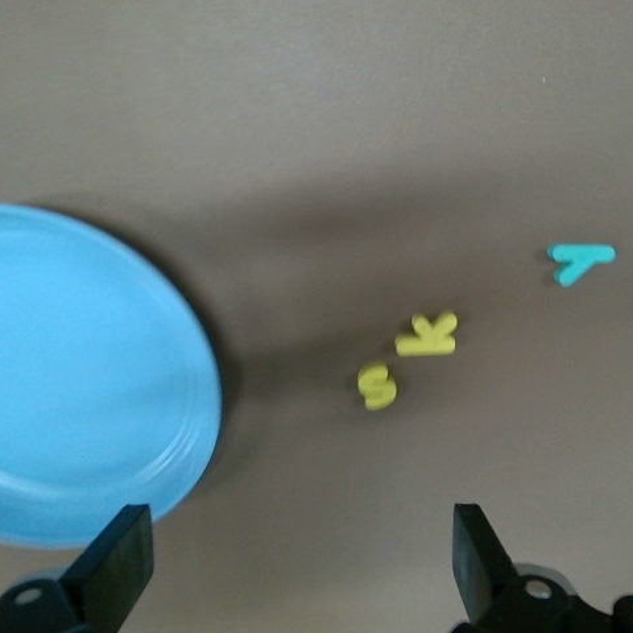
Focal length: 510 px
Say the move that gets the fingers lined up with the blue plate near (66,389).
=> 14.1 centimeters to the left and 1.4 centimeters up
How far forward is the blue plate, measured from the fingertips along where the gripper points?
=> 12.2 centimeters
